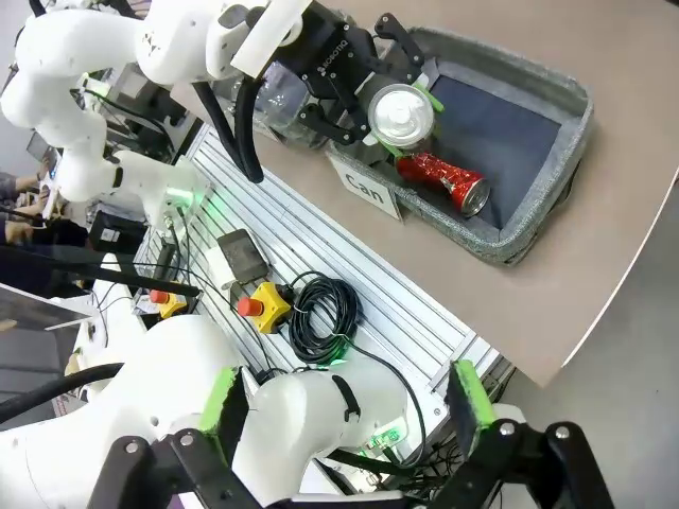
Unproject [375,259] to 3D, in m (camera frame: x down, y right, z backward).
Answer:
(-0.005, 0.062, -0.691)

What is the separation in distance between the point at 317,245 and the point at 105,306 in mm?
784

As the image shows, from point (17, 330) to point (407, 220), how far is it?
406.4 centimetres

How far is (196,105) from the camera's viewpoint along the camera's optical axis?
34.97 inches

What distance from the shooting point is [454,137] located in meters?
0.489

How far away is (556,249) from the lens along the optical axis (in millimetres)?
401

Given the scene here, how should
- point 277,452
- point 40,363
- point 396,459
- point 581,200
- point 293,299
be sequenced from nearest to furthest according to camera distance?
point 277,452
point 581,200
point 396,459
point 293,299
point 40,363

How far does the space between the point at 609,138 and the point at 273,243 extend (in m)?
0.675

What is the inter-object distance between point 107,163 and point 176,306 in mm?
419

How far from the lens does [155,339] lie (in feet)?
1.148

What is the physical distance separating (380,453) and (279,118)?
1.808 feet

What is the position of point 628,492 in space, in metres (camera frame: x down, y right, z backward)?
(0.754, 0.943, -0.832)

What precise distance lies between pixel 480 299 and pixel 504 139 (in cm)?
20.8

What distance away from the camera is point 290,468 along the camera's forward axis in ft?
1.108

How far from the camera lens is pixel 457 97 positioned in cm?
49.2

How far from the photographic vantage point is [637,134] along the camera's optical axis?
352 millimetres

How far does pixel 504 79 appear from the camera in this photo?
1.439ft

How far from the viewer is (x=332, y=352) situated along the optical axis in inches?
26.18

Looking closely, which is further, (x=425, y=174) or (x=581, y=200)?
(x=425, y=174)

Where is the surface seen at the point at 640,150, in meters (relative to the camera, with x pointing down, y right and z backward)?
(-0.135, 0.361, -0.349)

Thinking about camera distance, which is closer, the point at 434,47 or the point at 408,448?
the point at 434,47

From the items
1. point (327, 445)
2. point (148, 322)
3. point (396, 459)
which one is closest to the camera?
point (327, 445)

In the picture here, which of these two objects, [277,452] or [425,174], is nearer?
[277,452]
